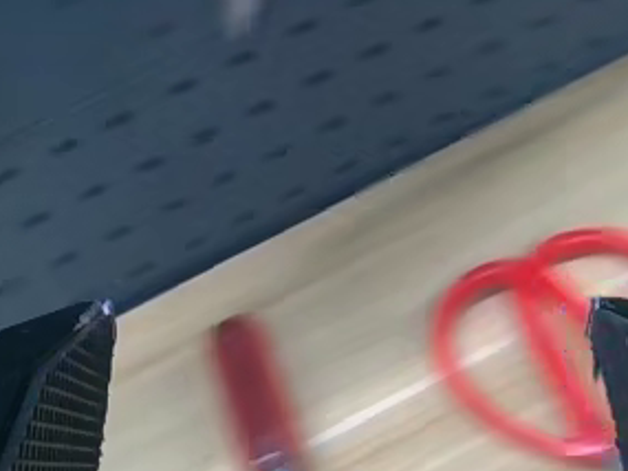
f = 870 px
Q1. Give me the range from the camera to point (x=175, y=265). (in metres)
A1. Roughly 0.364 m.

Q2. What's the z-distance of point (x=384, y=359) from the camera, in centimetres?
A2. About 30.4 cm.

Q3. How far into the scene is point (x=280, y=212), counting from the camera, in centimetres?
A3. Around 36.5 cm.

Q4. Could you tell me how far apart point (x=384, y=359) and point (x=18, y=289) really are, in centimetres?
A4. It comes to 15.1 cm.

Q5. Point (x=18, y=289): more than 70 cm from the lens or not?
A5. No

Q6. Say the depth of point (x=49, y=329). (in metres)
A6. I'd estimate 0.090 m.

